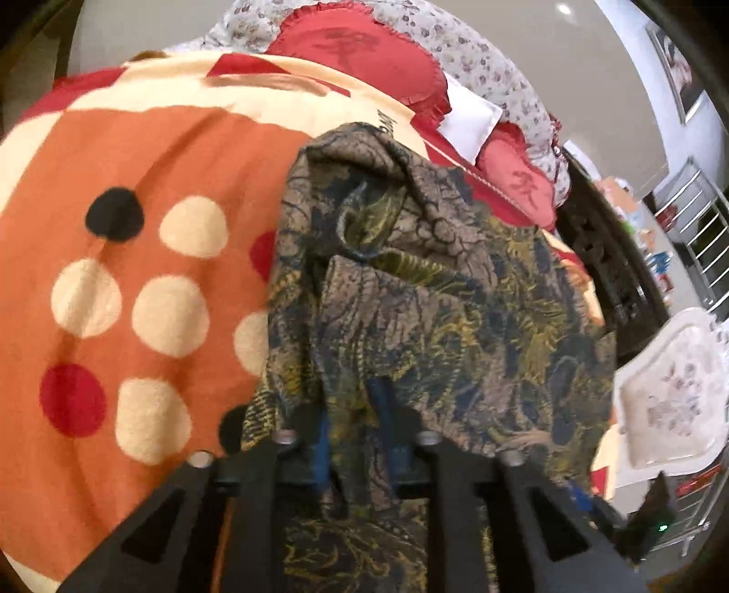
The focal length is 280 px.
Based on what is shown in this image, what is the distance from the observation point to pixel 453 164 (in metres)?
0.274

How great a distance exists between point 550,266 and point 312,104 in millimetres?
277

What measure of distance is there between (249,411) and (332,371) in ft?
0.118

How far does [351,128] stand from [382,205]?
0.159 feet

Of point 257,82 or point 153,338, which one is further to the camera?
point 257,82

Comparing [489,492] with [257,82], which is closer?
[489,492]

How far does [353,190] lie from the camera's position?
130mm

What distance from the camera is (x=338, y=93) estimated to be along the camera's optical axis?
0.645ft

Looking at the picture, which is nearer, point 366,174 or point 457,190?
point 366,174

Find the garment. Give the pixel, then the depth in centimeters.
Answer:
[410,297], 13.3 centimeters

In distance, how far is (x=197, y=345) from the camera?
99 millimetres

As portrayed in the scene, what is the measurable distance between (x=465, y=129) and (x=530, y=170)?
32.3 cm

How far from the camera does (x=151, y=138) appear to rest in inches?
4.03

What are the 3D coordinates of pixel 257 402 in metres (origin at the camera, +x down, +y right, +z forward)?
(0.034, -0.036, 0.098)

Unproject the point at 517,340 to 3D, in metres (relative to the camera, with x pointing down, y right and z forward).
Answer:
(0.021, 0.120, 0.178)

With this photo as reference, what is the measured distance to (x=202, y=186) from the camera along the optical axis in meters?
0.111

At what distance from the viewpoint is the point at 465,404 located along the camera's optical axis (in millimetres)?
145

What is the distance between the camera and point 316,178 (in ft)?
0.398
